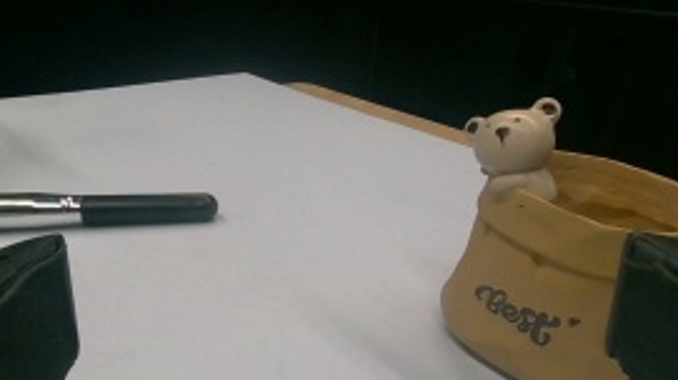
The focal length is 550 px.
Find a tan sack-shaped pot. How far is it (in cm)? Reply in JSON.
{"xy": [526, 293], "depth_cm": 19.6}
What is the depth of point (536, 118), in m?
0.19
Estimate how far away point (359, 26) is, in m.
1.59
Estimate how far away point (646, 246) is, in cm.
7.9
